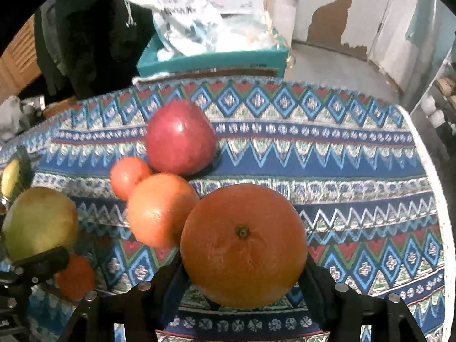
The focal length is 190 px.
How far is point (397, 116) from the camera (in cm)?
20.2
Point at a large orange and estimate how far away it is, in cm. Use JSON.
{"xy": [244, 242], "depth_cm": 8.3}
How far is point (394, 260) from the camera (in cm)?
15.2
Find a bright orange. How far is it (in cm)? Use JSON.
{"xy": [128, 171], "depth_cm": 15.2}
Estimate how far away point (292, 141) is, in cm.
21.1
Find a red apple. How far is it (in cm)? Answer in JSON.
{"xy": [180, 142], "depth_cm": 14.1}
